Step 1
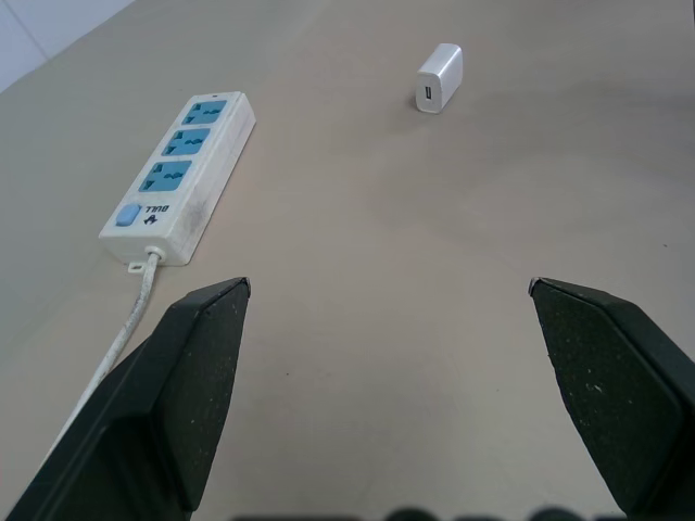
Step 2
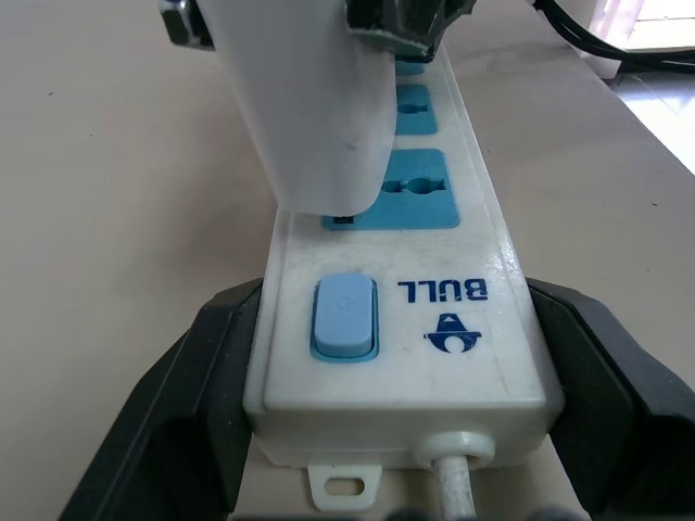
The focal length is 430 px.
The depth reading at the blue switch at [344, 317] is 0.08 meters.
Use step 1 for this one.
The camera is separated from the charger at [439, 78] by 0.33 meters.
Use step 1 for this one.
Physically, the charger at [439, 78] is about 0.06 meters in length.
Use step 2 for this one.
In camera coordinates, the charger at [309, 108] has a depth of 0.07 meters.
